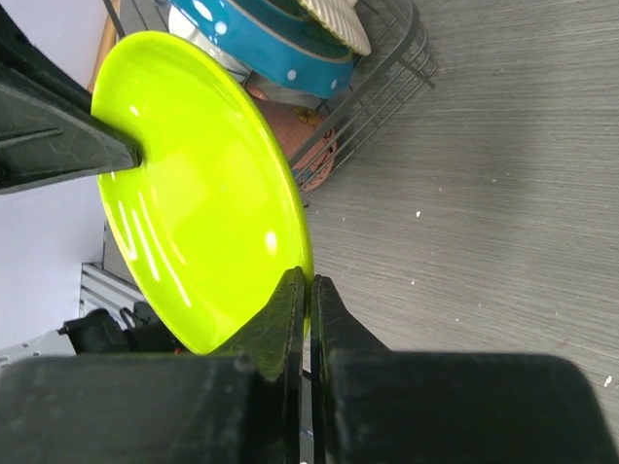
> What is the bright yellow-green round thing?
A plate or shallow dish
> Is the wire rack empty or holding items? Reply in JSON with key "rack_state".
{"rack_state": "holding items"}
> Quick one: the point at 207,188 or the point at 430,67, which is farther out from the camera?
The point at 430,67.
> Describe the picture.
Black gripper fingers hold a bright yellow-green plate above a grey wood-grain surface, near a wire rack holding dishes, including a blue one with white dots.
